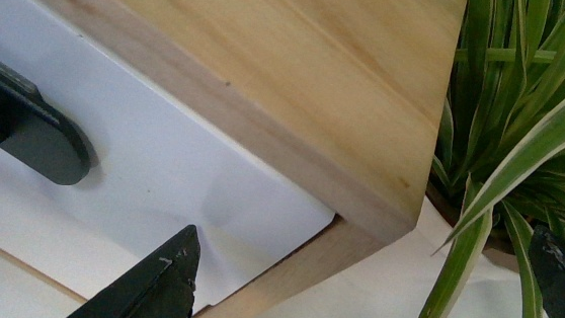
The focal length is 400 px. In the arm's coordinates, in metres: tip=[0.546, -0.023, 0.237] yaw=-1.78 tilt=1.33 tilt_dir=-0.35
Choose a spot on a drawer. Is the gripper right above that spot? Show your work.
Drawer: at (153, 172)
Going straight down, the gripper lands at: (355, 236)
Offset right in the picture ≈ -0.049 m
Offset up in the picture ≈ 0.010 m
Picture right, in the arm's axes = (cos(yaw), sin(yaw)) = (cos(-1.78), sin(-1.78)) = (-0.208, -0.978)
Picture up, in the arm's axes = (-sin(yaw), cos(yaw)) = (0.978, -0.208)
Move = offset right · picture right + offset up · picture up = -0.049 · (-0.208, -0.978) + 0.010 · (0.978, -0.208) = (0.020, 0.046) m
New position = tip + move = (0.546, -0.023) + (0.020, 0.046) = (0.566, 0.023) m
Length of the move = √(0.020² + 0.046²) = 0.050 m
Lined up (within 0.02 m)? 0.050 ≥ 0.02, so no
